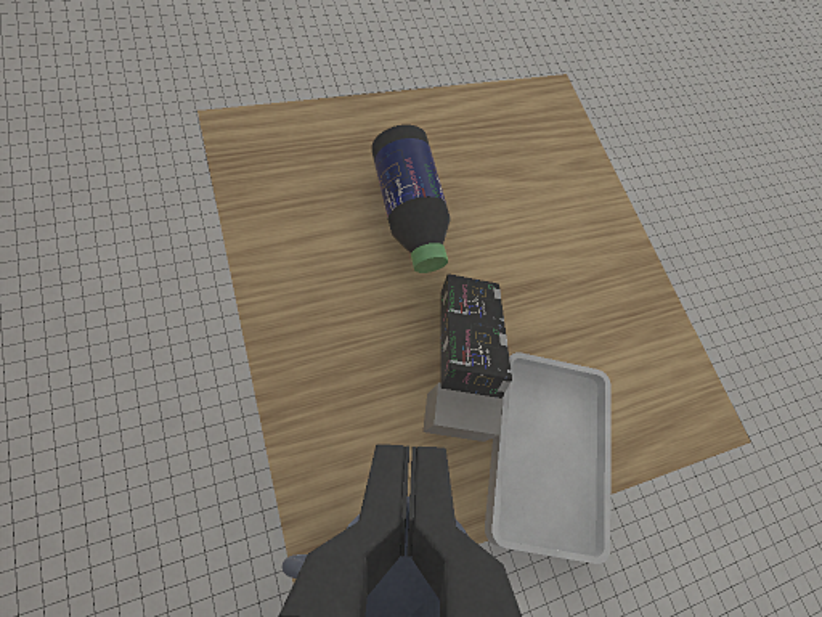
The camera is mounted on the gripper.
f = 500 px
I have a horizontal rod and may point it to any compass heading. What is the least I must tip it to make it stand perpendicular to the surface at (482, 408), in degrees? About 90°
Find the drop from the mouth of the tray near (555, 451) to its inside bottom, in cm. About 1.3 centimetres
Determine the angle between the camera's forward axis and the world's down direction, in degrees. About 24°
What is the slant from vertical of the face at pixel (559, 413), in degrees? About 90°
